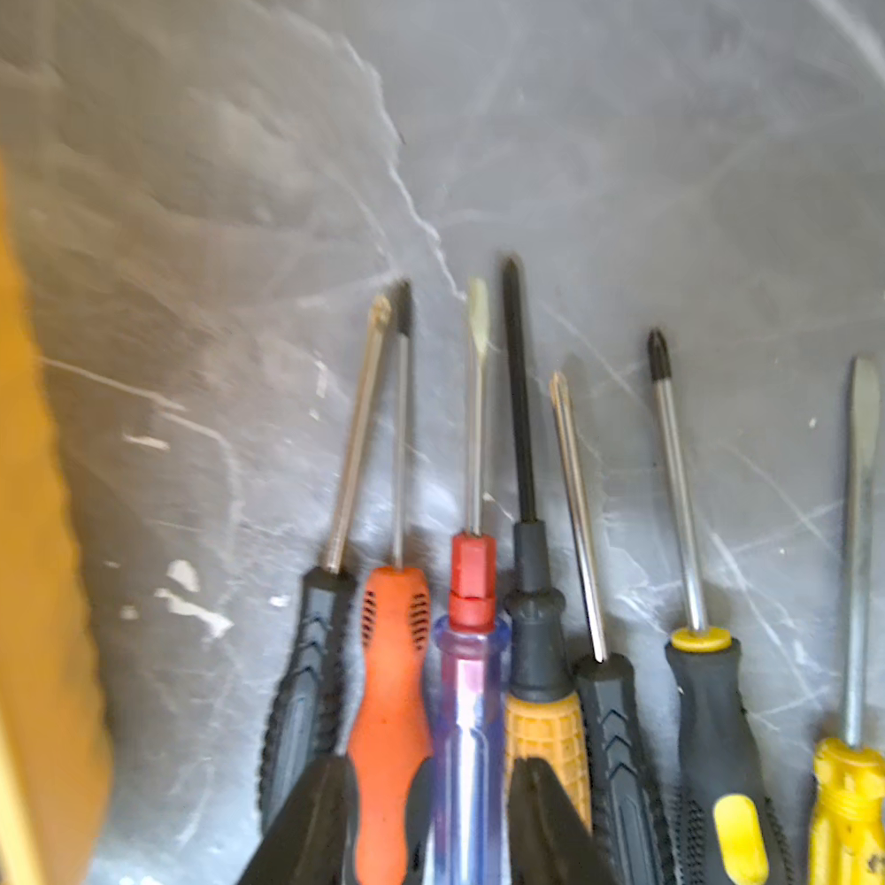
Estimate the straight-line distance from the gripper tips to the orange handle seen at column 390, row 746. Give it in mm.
64
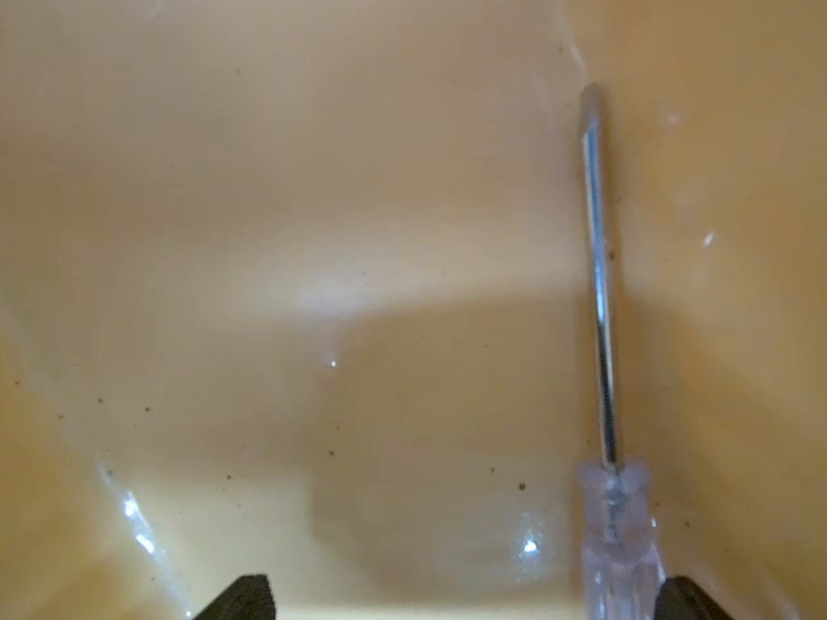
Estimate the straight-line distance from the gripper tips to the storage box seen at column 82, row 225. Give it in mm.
110
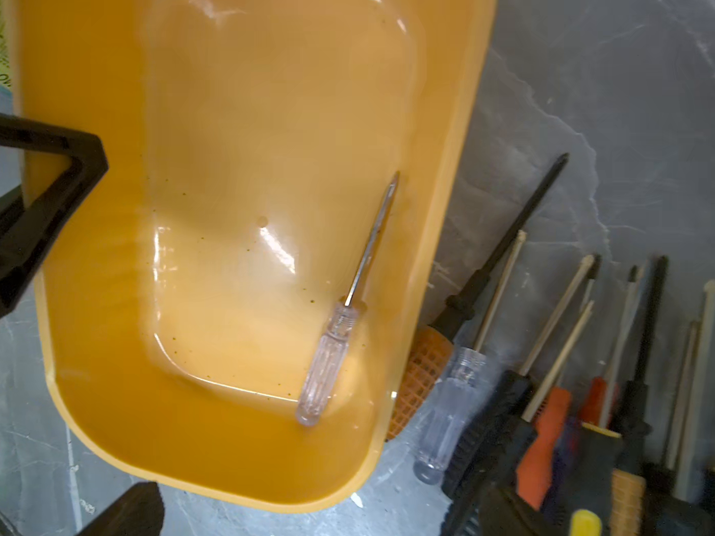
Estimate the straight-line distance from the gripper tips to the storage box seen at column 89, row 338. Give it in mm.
153
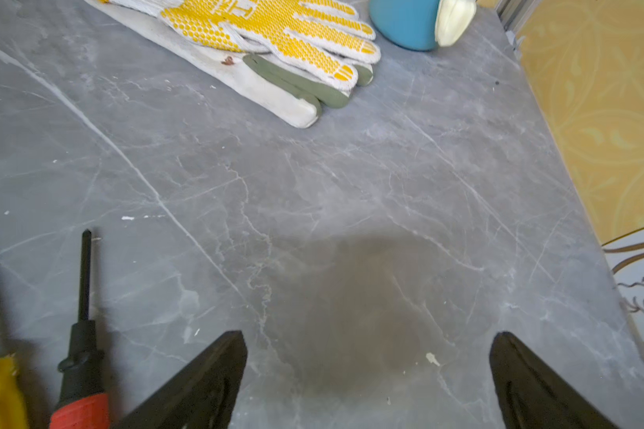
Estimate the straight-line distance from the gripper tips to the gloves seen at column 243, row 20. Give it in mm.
266
